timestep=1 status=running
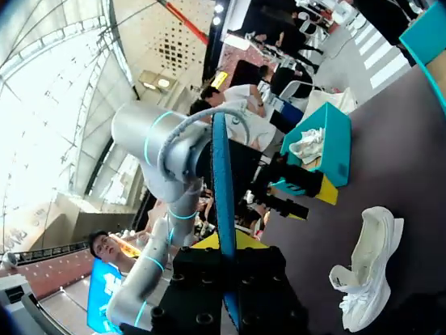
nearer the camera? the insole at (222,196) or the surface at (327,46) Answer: the insole at (222,196)
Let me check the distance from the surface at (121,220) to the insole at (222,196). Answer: 7.68 metres
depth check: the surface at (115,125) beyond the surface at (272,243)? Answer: no
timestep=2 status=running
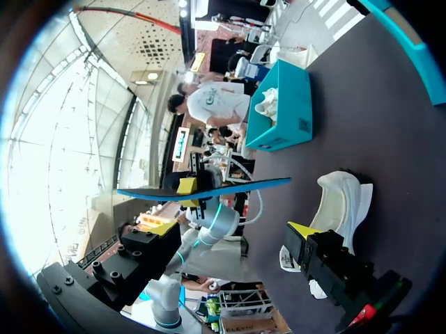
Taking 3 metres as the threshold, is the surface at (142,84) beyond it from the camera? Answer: yes
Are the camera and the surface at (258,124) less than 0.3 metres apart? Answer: no
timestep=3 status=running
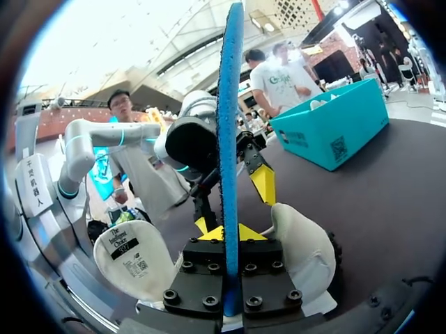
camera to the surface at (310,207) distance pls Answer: 0.23 metres
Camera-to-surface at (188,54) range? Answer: 4.34 metres
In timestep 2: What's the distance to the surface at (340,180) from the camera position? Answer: 0.20 metres
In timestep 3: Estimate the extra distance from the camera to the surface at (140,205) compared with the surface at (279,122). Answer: 1.02 metres
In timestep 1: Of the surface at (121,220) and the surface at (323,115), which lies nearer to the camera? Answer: the surface at (323,115)
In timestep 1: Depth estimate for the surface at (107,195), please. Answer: 5.54 metres
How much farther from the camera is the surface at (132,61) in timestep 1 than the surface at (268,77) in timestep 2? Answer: 4.83 metres
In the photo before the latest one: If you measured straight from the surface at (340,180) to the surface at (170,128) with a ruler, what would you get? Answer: 8.10 metres
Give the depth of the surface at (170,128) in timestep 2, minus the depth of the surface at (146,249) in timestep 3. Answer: 7.02 metres
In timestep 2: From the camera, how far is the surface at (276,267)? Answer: 0.48 metres
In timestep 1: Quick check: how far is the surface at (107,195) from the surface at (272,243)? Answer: 6.80 metres
